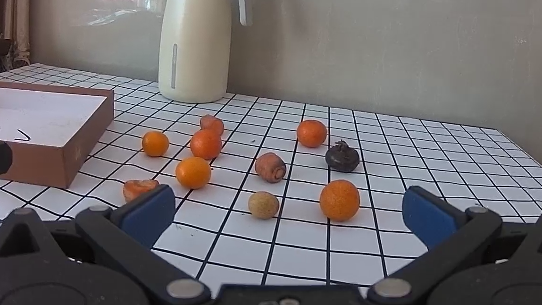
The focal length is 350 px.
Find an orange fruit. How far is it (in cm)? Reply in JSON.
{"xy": [339, 198], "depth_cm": 32.4}
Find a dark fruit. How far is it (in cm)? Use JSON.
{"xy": [341, 158], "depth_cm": 43.8}
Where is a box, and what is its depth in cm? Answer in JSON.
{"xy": [51, 126], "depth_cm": 43.2}
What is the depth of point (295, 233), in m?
0.307
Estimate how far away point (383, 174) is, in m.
0.448
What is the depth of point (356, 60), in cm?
72.4
